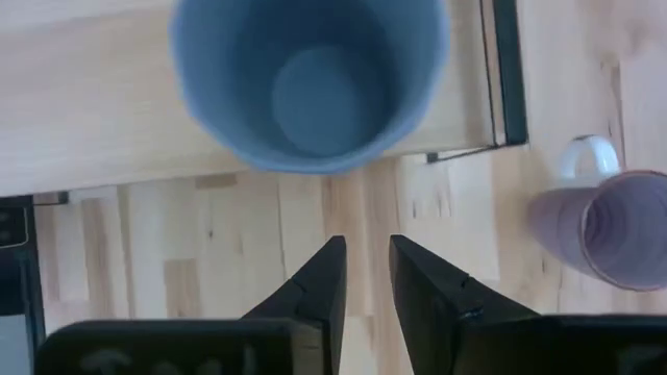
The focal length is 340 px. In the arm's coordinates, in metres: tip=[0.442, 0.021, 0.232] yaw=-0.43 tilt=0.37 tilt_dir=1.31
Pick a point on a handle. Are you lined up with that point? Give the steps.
Handle: pixel (594, 142)
Going straight down, the gripper lands at: (360, 209)
Offset right in the image ≈ 0.184 m
Offset up in the image ≈ 0.058 m
Image right, in the arm's axes = (cos(yaw), sin(yaw)) = (cos(-0.43), sin(-0.43)) = (0.909, -0.417)
Image up, in the arm's axes = (-sin(yaw), cos(yaw)) = (0.417, 0.909)
Move = offset right × image right + offset up × image up = 0.184 × (0.909, -0.417) + 0.058 × (0.417, 0.909) = (0.191, -0.024) m
Goal = tip + move = (0.442, 0.021) + (0.191, -0.024) = (0.633, -0.003) m
Distance to move = √(0.191² + (-0.024)²) = 0.193 m
Lined up (within 0.02 m)? 0.193 ≥ 0.02, so no
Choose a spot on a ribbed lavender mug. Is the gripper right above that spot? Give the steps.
Ribbed lavender mug: pixel (598, 217)
Going straight down, the gripper lands at: (360, 209)
Offset right in the image ≈ 0.224 m
Offset up in the image ≈ -0.005 m
Image right, in the arm's axes = (cos(yaw), sin(yaw)) = (cos(-0.43), sin(-0.43)) = (0.909, -0.417)
Image up, in the arm's axes = (-sin(yaw), cos(yaw)) = (0.417, 0.909)
Move = offset right × image right + offset up × image up = 0.224 × (0.909, -0.417) + (-0.005) × (0.417, 0.909) = (0.202, -0.098) m
Goal = tip + move = (0.442, 0.021) + (0.202, -0.098) = (0.644, -0.077) m
Distance to move = √(0.202² + (-0.098)²) = 0.225 m
Lined up (within 0.02 m)? 0.225 ≥ 0.02, so no
